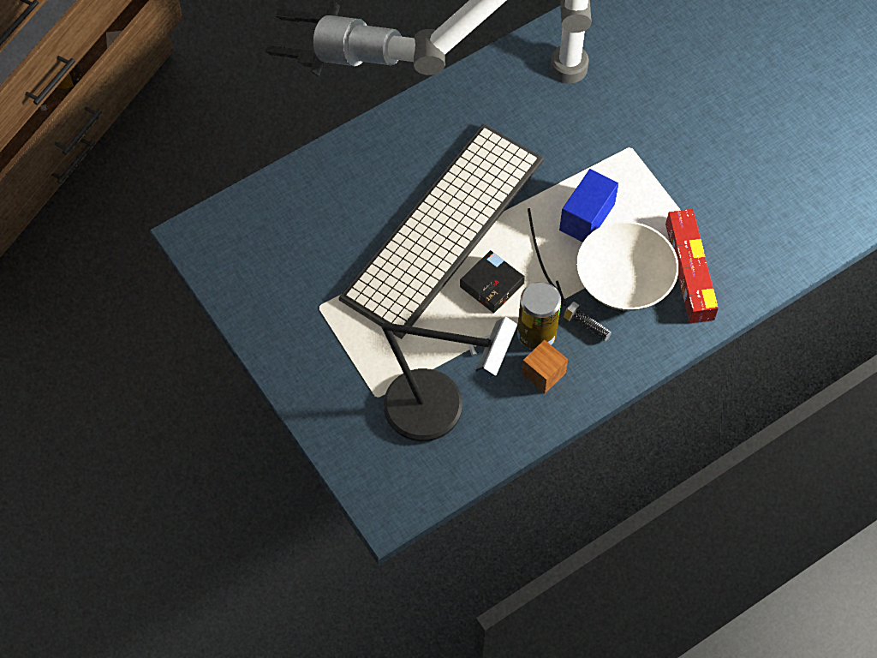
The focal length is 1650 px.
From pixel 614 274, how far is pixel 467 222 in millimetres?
269

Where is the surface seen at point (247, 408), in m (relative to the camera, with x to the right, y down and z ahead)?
(-0.389, 0.162, 3.361)

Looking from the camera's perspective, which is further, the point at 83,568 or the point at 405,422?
the point at 83,568

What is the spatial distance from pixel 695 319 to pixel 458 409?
16.96 inches

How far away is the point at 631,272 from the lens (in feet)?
9.220

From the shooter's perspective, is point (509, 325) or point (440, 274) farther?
point (440, 274)

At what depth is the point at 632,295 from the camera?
9.151 ft

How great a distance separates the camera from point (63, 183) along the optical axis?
142.30 inches

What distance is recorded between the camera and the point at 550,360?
8.790ft

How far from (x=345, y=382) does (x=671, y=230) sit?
616mm

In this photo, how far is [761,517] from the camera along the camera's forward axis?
8.433 feet

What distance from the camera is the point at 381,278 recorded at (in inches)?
109.80

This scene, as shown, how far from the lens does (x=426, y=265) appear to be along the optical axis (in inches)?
110.27

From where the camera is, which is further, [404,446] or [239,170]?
[239,170]

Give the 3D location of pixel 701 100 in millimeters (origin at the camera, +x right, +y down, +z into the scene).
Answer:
(477, -414, 2985)

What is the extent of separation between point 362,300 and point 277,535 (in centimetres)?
67.5

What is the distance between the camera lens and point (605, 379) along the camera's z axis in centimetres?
272.1

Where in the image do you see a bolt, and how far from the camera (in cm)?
(586, 320), 274.7 cm
